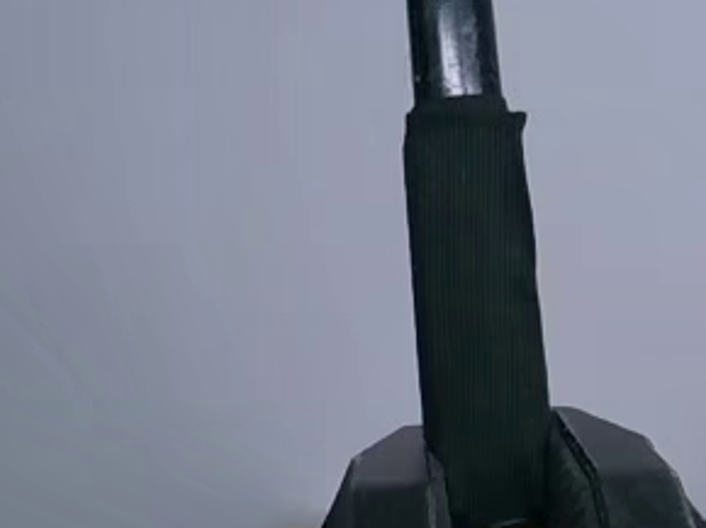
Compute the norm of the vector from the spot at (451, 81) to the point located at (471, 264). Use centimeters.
2.1 centimeters.
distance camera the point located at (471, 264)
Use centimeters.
10.1 centimeters.
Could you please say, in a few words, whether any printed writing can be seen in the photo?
No, none is visible.
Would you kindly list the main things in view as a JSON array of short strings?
["shiny black rod", "dark ribbed sleeve", "dark gripper jaws", "plain grey background"]
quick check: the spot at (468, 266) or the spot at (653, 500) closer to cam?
The spot at (653, 500).
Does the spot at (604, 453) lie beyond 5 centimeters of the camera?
Yes.
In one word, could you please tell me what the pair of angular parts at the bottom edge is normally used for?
Gripping
